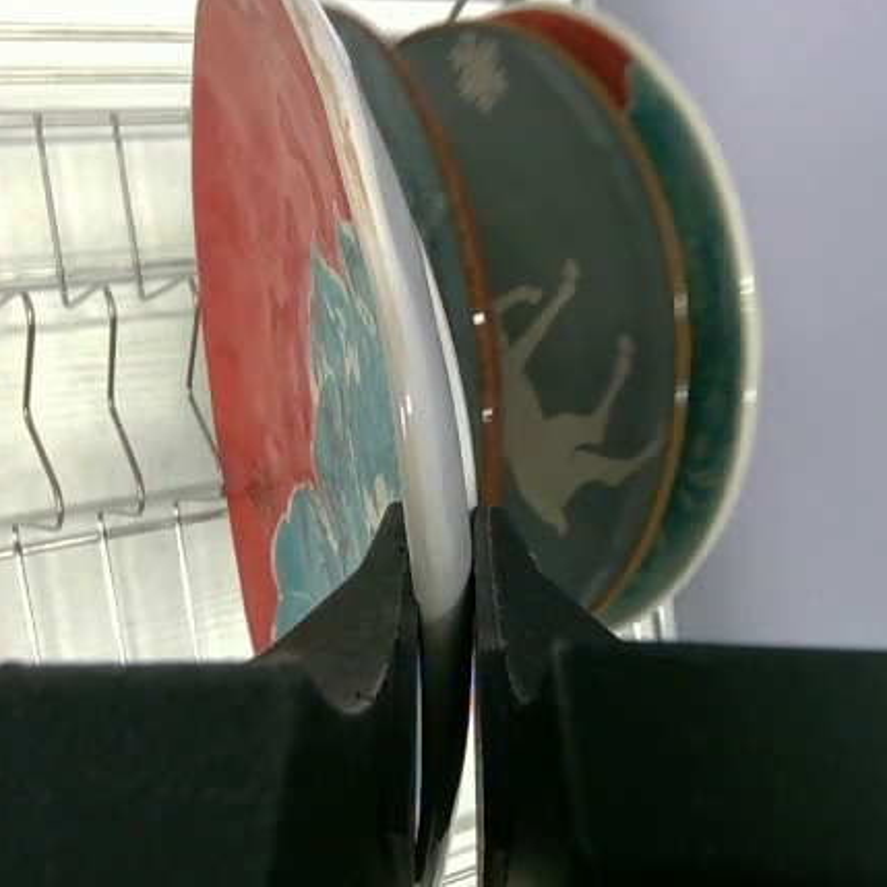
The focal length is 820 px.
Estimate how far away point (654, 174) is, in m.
0.210
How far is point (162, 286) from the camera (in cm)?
35.8
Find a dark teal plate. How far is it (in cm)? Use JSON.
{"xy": [577, 240], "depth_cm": 23.5}
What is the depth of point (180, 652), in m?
0.358
